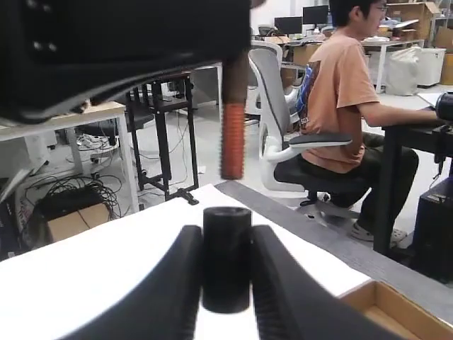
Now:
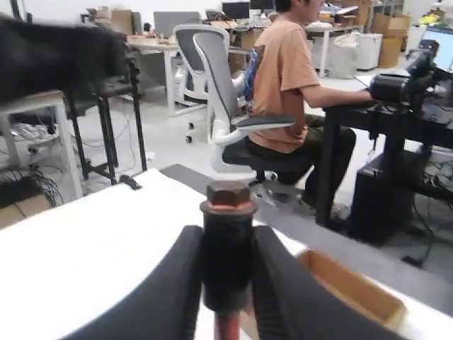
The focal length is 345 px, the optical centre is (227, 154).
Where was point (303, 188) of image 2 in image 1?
[359, 211]
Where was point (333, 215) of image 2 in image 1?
[392, 243]
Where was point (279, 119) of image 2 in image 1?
[335, 137]
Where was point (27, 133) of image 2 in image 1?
[91, 143]
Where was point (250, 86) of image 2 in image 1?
[304, 103]
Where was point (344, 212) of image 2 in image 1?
[404, 241]
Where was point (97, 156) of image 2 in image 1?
[152, 167]
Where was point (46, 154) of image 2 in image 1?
[107, 164]
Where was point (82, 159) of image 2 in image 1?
[139, 170]
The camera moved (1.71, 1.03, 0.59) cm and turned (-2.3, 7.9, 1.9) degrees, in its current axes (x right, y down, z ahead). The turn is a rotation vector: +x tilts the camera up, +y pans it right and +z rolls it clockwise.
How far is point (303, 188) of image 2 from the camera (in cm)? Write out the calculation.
In image 1: (359, 211)
Lens distortion: small
Corrected for the turn = (359, 211) rotated by (2.3, -7.9, -1.9) degrees = (308, 191)
Parallax in x = 308 - 303 = 5 px, too small to triangulate
Estimated depth ≈ 200.3 cm
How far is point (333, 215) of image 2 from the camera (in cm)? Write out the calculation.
In image 1: (392, 243)
Lens distortion: small
Corrected for the turn = (392, 243) rotated by (2.3, -7.9, -1.9) degrees = (338, 220)
Parallax in x = 338 - 333 = 5 px, too small to triangulate
Estimated depth ≈ 177.4 cm
